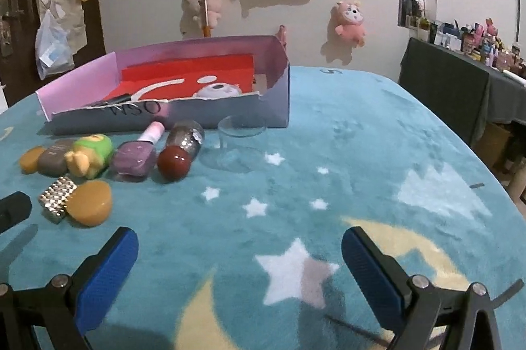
Question: Distance, the silver studded cylinder located at (56, 197) to the dark red cap located at (177, 157)?
Answer: ~99 mm

Question: Ignore everything else; how wide is the dark red cap?
Answer: ~26 mm

Question: what depth is the purple nail polish bottle at
Answer: ~184 mm

